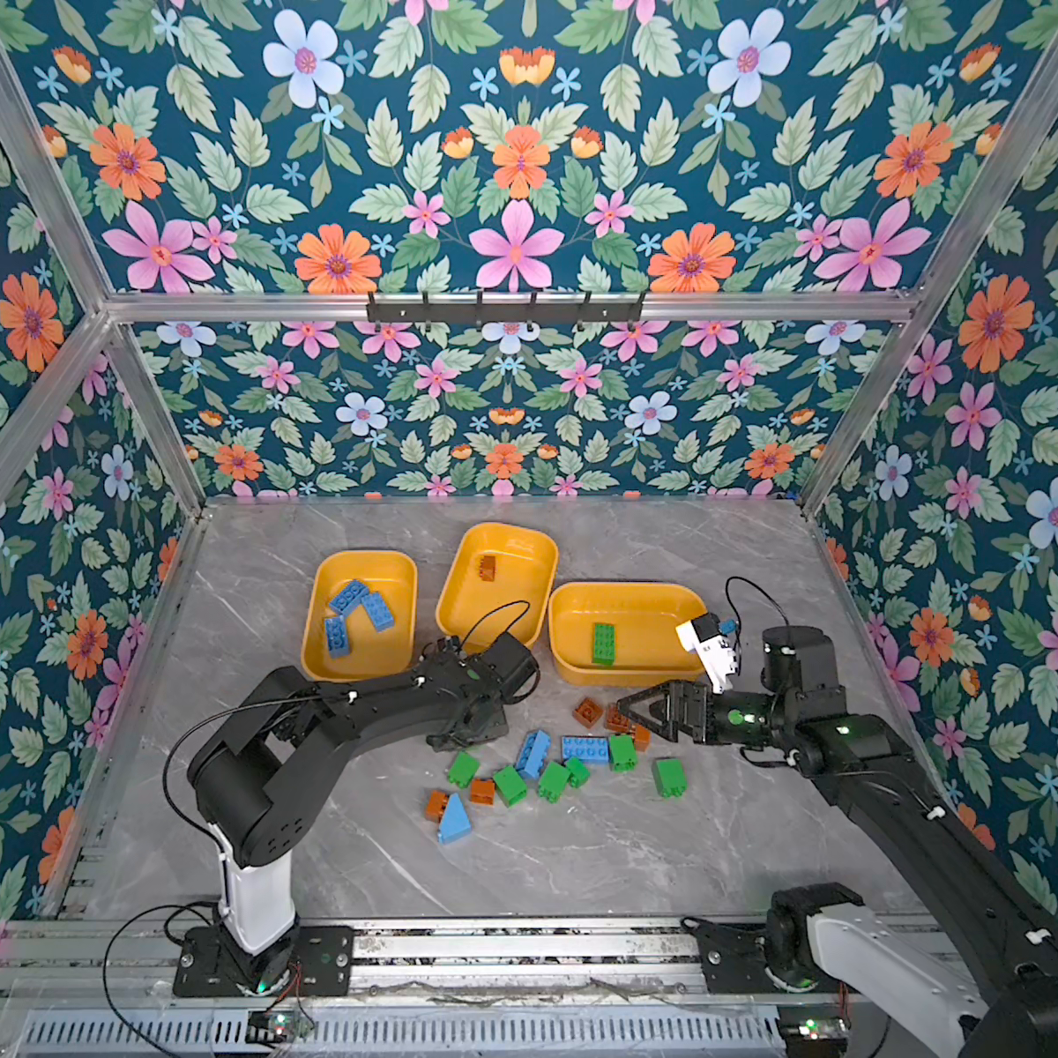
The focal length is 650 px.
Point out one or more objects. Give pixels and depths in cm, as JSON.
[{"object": "blue long lego brick", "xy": [356, 590], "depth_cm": 106.4}, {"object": "green lego small brick", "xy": [555, 778], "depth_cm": 86.7}, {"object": "aluminium front rail", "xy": [48, 994], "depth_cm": 73.3}, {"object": "brown lego brick", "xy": [483, 790], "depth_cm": 86.9}, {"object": "green lego brick", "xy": [622, 748], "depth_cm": 89.5}, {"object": "blue lego brick", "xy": [533, 744], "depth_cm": 89.0}]
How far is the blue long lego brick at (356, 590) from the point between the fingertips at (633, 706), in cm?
49.4
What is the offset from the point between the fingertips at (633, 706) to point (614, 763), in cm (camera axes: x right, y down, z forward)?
0.0, 10.3, 10.7
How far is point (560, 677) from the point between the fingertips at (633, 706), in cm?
20.1
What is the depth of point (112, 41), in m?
0.711
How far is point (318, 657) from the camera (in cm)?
100.7
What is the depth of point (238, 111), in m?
0.763
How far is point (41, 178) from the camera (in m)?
0.798
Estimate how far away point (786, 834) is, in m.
0.847
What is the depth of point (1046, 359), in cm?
76.4
